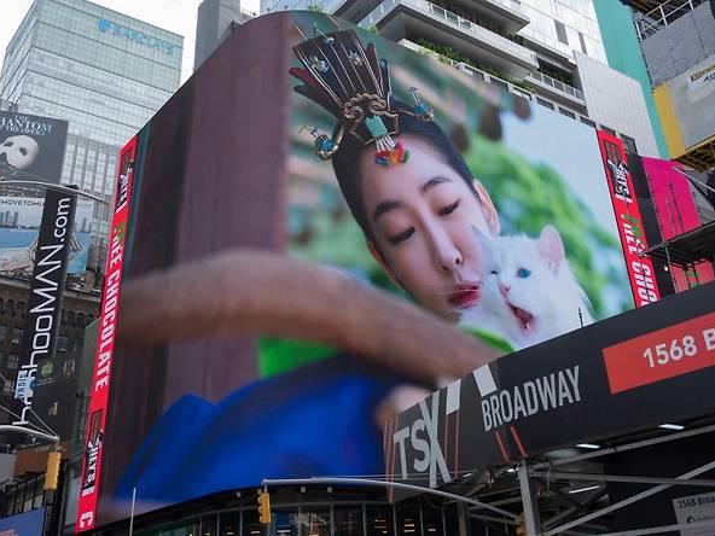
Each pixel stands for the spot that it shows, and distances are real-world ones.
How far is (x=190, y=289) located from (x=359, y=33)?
14.7 meters

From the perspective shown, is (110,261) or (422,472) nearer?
(422,472)

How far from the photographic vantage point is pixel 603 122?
70.0 metres

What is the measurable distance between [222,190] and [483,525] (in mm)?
17220

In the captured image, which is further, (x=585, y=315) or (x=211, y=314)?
(x=585, y=315)

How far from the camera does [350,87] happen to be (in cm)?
3581

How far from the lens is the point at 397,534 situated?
28.6m

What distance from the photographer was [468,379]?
1697 cm

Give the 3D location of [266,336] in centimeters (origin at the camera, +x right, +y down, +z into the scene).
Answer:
(-346, 259, 2971)

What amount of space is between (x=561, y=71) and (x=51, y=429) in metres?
54.7

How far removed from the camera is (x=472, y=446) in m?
16.3

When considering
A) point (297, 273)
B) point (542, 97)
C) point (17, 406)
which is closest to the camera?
point (297, 273)

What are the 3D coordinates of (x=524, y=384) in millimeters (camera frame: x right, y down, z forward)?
(3240, 2258, 15252)

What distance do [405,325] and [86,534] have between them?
17.9 metres

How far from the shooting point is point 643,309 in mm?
13326

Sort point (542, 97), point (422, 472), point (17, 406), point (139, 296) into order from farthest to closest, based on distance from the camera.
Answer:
1. point (542, 97)
2. point (17, 406)
3. point (139, 296)
4. point (422, 472)

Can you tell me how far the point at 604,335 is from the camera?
546 inches

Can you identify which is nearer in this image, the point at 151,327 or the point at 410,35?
the point at 151,327

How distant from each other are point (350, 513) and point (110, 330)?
17.0 metres

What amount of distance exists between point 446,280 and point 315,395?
857cm

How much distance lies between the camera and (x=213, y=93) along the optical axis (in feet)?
121

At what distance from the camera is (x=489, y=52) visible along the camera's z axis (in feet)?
216

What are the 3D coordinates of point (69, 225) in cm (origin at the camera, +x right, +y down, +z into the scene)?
(-2233, -333, 6060)
